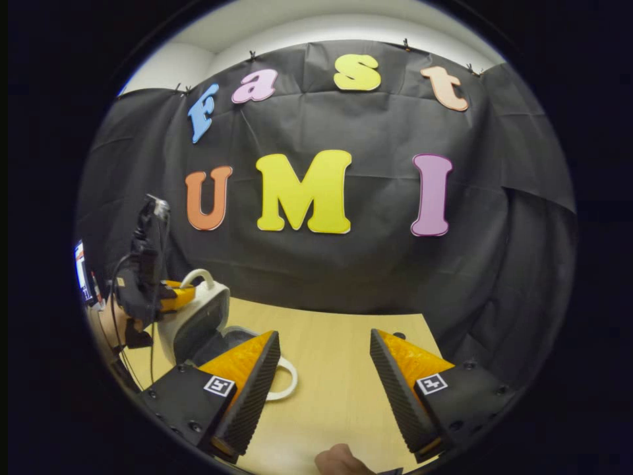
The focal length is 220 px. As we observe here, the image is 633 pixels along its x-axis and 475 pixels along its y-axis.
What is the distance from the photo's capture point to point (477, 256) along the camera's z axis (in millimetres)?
675

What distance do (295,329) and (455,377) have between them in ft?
2.519

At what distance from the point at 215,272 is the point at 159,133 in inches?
37.66

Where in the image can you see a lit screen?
(80, 271)

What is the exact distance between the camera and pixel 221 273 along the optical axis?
3.004ft

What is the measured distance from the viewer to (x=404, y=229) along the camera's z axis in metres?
0.694

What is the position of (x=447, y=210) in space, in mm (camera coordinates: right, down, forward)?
(457, -121, 660)

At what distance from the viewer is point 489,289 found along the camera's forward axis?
69.2cm

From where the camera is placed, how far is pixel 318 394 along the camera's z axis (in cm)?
42.8

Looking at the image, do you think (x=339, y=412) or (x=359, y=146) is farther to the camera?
(x=359, y=146)

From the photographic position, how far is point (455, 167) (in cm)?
61.8

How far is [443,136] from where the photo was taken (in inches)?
23.84

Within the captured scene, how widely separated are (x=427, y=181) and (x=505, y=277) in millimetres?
590

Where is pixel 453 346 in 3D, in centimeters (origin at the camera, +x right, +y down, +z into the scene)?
(67.6, 58.6, 77.6)

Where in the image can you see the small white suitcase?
(202, 320)

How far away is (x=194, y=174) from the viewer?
853 mm

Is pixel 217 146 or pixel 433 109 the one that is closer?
pixel 433 109

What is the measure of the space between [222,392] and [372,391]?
1.894 ft

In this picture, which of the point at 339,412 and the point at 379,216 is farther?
the point at 379,216
